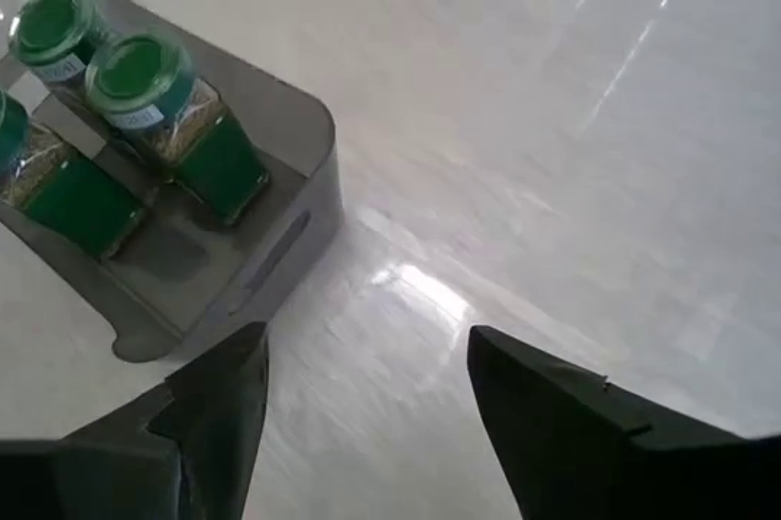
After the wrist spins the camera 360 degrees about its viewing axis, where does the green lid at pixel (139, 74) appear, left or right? left
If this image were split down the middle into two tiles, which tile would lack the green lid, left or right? right
